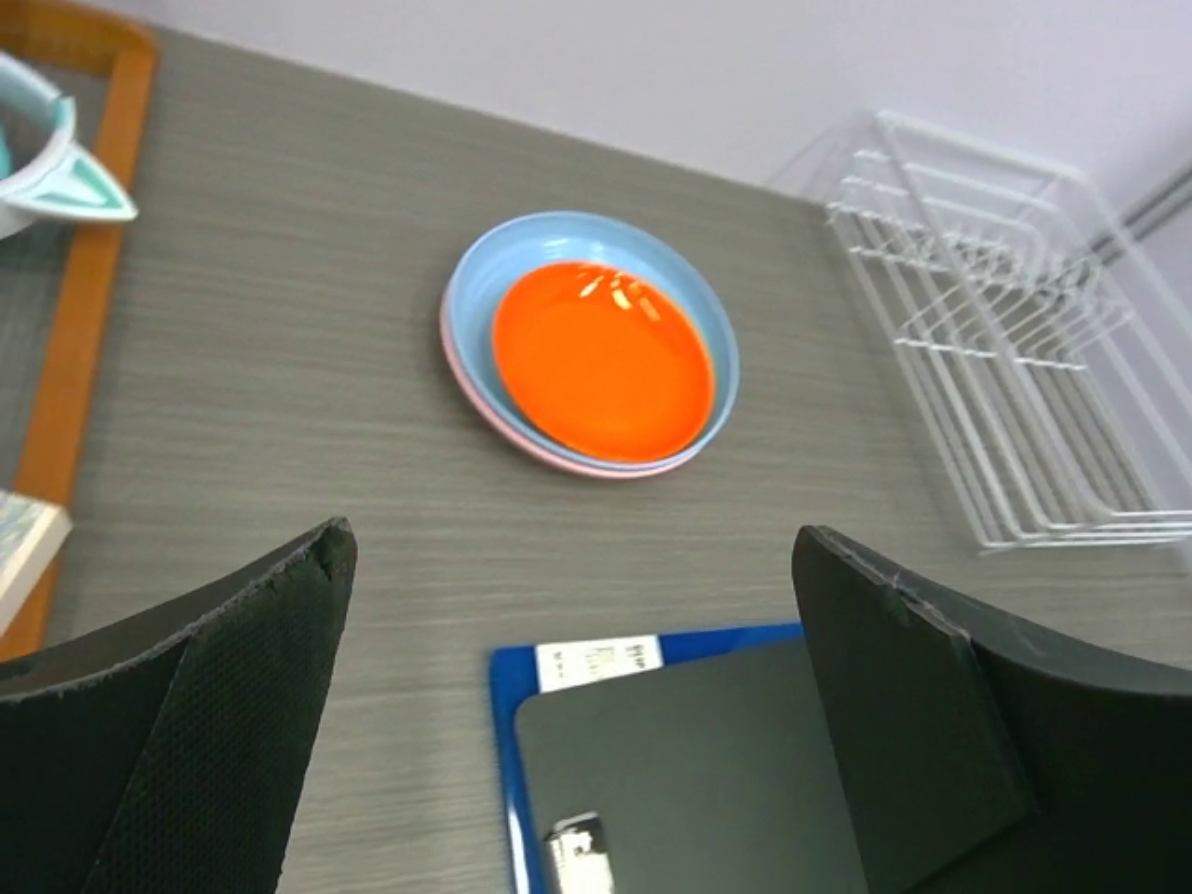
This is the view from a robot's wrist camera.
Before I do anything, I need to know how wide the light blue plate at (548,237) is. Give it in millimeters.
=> 199 millimeters
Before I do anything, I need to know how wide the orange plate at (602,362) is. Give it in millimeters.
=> 151 millimeters
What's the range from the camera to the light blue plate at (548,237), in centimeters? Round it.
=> 51 centimeters
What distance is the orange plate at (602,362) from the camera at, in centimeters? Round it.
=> 49 centimeters
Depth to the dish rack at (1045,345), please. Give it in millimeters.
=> 785 millimeters
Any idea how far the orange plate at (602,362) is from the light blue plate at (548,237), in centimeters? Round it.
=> 10 centimeters
